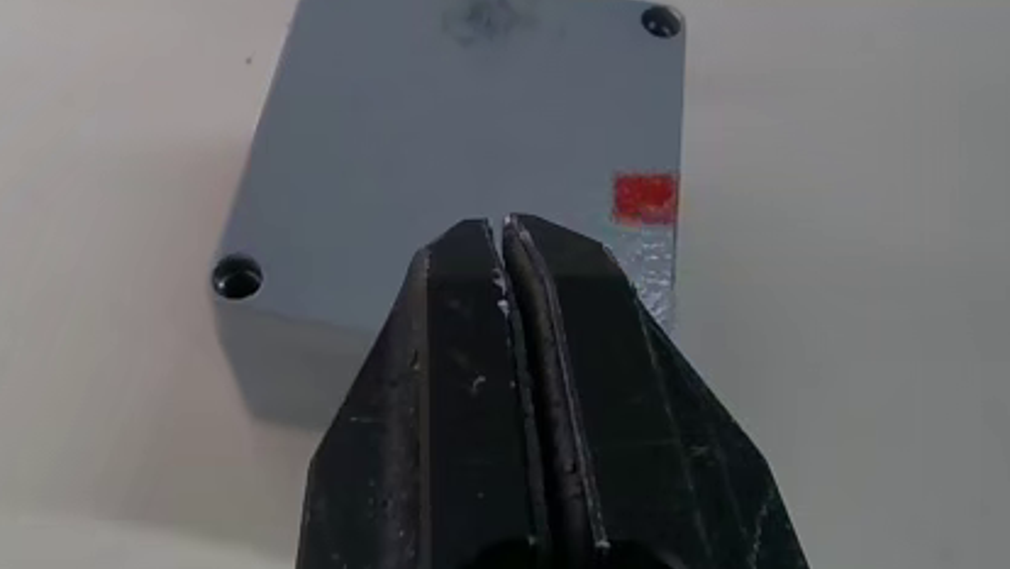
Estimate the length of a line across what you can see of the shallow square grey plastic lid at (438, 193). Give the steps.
True size ≈ 5.9 cm
Endpoints: (242, 181), (615, 204)
Size in pixels = √((615 - 242)² + (204 - 181)²) = 374 px
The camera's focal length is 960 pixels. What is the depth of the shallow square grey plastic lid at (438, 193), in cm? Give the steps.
Distance = focal length × true size / size in pixels = 960 × 5.9 / 374 = 15.1 cm
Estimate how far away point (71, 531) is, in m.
0.172
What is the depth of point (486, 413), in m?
0.065
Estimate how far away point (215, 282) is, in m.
0.143
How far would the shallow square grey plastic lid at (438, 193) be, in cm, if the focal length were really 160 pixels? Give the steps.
Distance = focal length × true size / size in pixels = 160 × 5.9 / 374 = 2.5 cm
